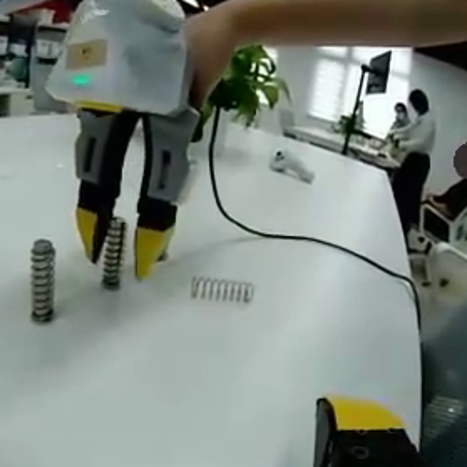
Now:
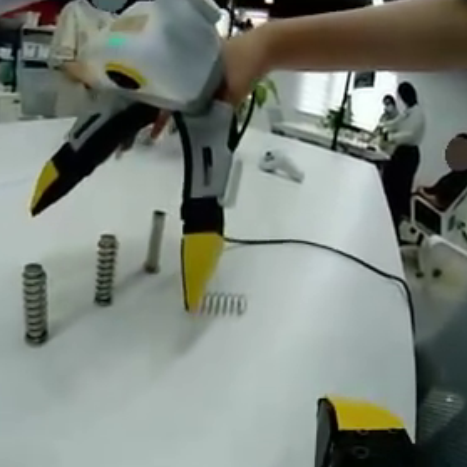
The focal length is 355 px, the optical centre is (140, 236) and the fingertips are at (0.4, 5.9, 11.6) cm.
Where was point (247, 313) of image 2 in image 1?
[253, 302]
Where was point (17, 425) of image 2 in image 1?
[19, 405]
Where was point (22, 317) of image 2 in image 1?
[29, 294]
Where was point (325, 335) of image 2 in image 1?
[332, 329]
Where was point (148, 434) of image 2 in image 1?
[151, 418]
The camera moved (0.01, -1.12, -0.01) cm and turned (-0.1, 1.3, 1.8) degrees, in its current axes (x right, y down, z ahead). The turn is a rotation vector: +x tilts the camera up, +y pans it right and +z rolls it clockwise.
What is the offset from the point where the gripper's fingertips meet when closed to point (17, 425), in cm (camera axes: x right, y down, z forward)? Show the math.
Match in image 1: (19, 405)
Lens distortion: too large to triangulate
Depth by eye ≈ 16.5 cm
Right of the camera ≈ -6.7 cm
Down from the camera ≈ 10.3 cm
From the fingertips = (right, down, depth) − fingertips = (-6.7, 10.3, 16.5) − (0.4, 5.9, 11.6) = (-7.1, 4.4, 4.9) cm
Between the fingers? no
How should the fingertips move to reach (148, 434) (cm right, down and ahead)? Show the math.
Match in image 1: (151, 418)
Lens distortion: too large to triangulate
Depth by eye ≈ 17.3 cm
Right of the camera ≈ 0.4 cm
Down from the camera ≈ 10.8 cm
From the fingertips = (right, down, depth) − fingertips = (0.4, 10.8, 17.3) − (0.4, 5.9, 11.6) = (0.0, 4.9, 5.7) cm
Between the fingers? no
